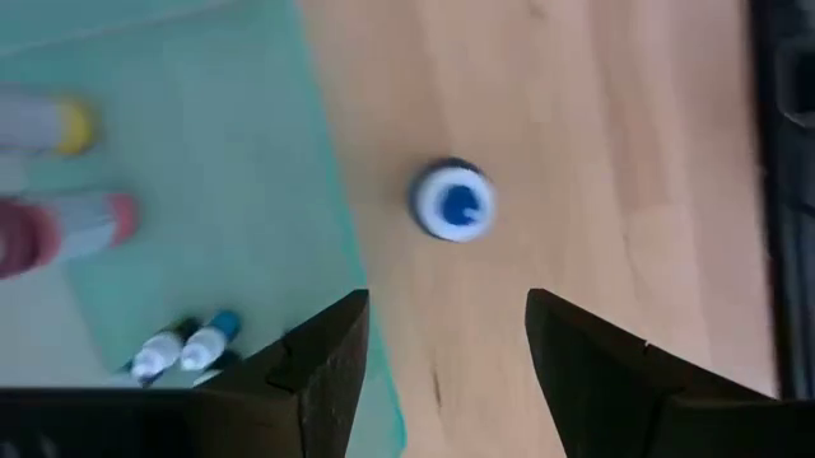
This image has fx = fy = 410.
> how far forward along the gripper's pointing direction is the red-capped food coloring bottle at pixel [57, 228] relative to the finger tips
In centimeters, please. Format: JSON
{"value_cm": 7.5}
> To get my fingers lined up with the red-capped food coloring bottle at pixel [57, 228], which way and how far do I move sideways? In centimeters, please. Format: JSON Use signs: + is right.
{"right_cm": -16.8}
